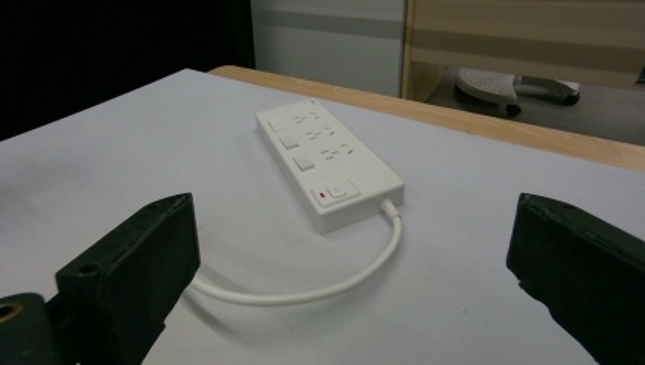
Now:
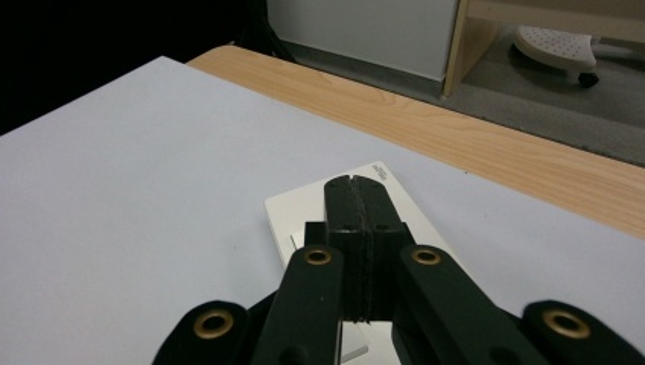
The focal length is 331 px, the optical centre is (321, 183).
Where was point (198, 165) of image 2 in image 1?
[218, 112]
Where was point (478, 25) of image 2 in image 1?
[423, 68]
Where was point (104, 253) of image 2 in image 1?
[172, 144]
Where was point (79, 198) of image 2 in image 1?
[152, 128]
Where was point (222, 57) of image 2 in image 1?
[226, 70]
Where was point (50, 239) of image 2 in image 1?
[141, 142]
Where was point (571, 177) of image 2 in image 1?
[419, 114]
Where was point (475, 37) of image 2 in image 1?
[422, 77]
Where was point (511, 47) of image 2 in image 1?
[455, 87]
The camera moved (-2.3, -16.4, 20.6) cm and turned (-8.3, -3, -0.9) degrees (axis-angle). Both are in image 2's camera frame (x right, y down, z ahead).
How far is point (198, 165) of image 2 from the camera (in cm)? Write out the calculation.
Same point in image 1: (218, 112)
Lens distortion: small
With the camera's turn undone = (218, 112) rotated by (8.3, 3, 0.9) degrees = (234, 60)
Parallax in y = 60 − 165 = -105 px
Pixels from centre = 60 − 183 = -123 px
Depth = (focal length × move down − pixels from centre × move ahead) / parallax = (331 × (-16.4) − (-123) × 20.6) / (-105) = (-5428.4 − (-2533.8)) / (-105) = -2894.6 / (-105) = 27.6 cm
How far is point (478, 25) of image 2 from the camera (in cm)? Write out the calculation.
Same point in image 1: (423, 68)
Lens distortion: small
With the camera's turn undone = (423, 68) rotated by (8.3, 3, 0.9) degrees = (452, 10)
Parallax in x = 452 − 478 = -26 px
Pixels from centre = 452 − 321 = 131 px
Depth = (focal length × move right − pixels from centre × move ahead) / parallax = (331 × (-2.3) − 131 × 20.6) / (-26) = (-761.3 − 2698.6) / (-26) = -3459.9 / (-26) = 133.1 cm
